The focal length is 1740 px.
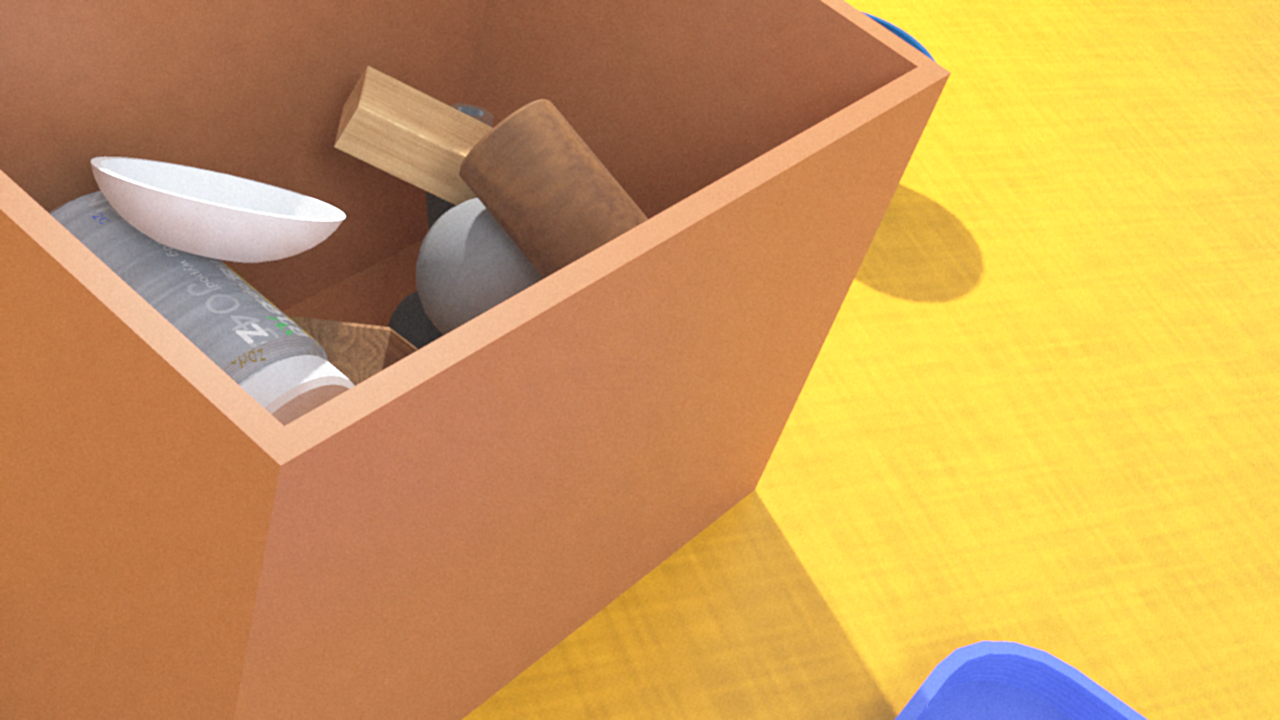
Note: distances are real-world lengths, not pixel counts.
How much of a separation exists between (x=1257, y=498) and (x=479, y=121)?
0.423m

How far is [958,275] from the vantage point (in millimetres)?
887

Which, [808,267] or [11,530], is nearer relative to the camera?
[11,530]

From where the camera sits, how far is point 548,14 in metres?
0.691

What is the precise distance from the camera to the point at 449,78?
0.725 metres

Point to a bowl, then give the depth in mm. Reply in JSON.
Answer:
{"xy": [209, 219], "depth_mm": 512}

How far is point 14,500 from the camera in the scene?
0.495 metres

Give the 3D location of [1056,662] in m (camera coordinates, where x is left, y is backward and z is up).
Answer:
(-0.164, -0.687, -0.119)

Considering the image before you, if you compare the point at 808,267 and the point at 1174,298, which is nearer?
the point at 808,267

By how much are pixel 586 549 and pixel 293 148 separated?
0.196 meters

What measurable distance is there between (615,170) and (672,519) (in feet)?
0.471

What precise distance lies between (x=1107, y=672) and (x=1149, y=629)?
3.7 centimetres

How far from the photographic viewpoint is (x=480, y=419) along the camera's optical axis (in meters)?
0.466

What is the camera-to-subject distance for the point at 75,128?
1.861 ft

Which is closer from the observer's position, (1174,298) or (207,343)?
(207,343)

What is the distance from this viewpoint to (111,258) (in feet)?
1.779

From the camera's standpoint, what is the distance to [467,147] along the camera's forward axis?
633 millimetres

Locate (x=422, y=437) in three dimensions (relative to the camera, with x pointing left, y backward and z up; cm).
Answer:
(5.6, -44.4, -2.0)
